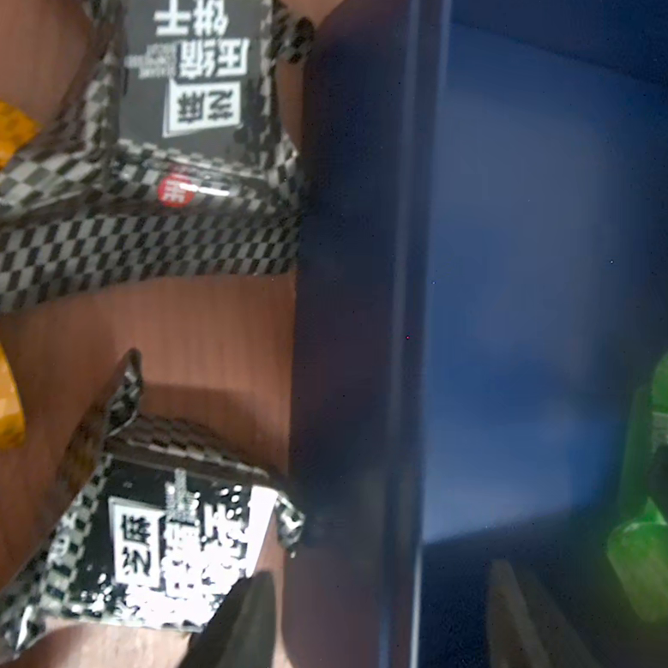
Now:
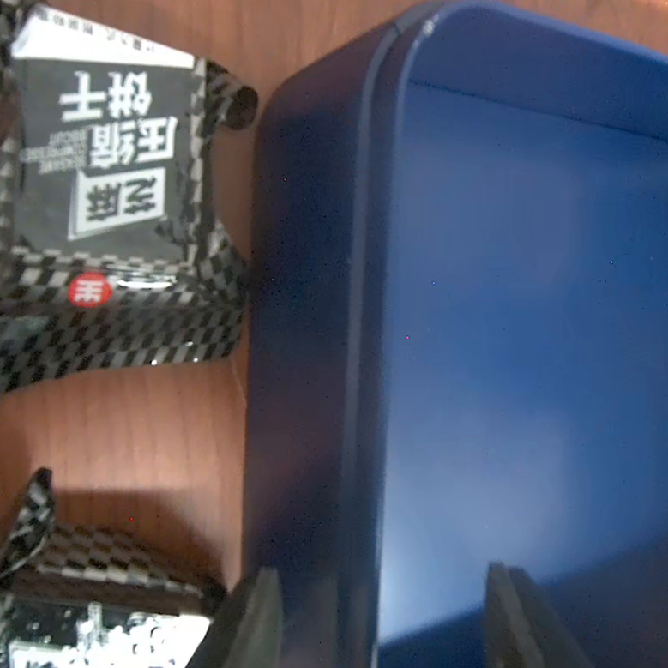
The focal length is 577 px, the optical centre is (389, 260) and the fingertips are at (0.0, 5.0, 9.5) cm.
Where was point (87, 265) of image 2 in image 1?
[177, 163]
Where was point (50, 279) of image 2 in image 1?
[143, 176]
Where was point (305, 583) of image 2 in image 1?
[352, 477]
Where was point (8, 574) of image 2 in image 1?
[108, 438]
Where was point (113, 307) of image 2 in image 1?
[192, 211]
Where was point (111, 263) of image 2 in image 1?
[198, 162]
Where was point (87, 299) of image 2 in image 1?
[173, 199]
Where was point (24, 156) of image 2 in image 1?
[126, 63]
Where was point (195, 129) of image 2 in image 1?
[263, 50]
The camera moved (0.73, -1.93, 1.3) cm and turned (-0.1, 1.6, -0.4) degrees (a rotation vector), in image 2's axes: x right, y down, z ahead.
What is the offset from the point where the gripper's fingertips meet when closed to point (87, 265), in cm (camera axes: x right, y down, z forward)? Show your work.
Same point in image 1: (177, 163)
Lens distortion: small
Without the rotation = (177, 163) rotated by (0.1, -1.6, 0.4) degrees = (159, 159)
Disparity in y = 159 - 265 = -106 px
Pixels from centre = 159 - 260 = -101 px
Depth = (focal length * move down - pixels from centre * move ahead) / disparity = (577 * (-1.93) - (-101) * 1.3) / (-106) = (-1113.61 - (-131.3)) / (-106) = -982.31 / (-106) = 9.3 cm
Right of the camera = (x - centre x) * depth / focal length = (87 - 389) * 9.3 / 577 = -4.9 cm
Down from the camera = (y - centre y) * depth / focal length = (265 - 260) * 9.3 / 577 = 0.1 cm
Offset = (right, down, depth) - fingertips = (-4.9, 0.1, 9.3) - (0.0, 5.0, 9.5) = (-4.9, -4.9, -0.2) cm
Between the fingers? no
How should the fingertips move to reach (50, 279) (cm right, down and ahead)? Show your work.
Same point in image 1: (143, 176)
Lens distortion: small
Without the rotation = (143, 176) rotated by (0.1, -1.6, 0.4) degrees = (124, 172)
Disparity in y = 172 - 279 = -107 px
Pixels from centre = 172 - 260 = -88 px
Depth = (focal length * move down - pixels from centre * move ahead) / disparity = (577 * (-1.93) - (-88) * 1.3) / (-107) = (-1113.61 - (-114.4)) / (-107) = -999.21 / (-107) = 9.3 cm
Right of the camera = (x - centre x) * depth / focal length = (50 - 389) * 9.3 / 577 = -5.5 cm
Down from the camera = (y - centre y) * depth / focal length = (279 - 260) * 9.3 / 577 = 0.3 cm
Offset = (right, down, depth) - fingertips = (-5.5, 0.3, 9.3) - (0.0, 5.0, 9.5) = (-5.5, -4.7, -0.2) cm
Between the fingers? no
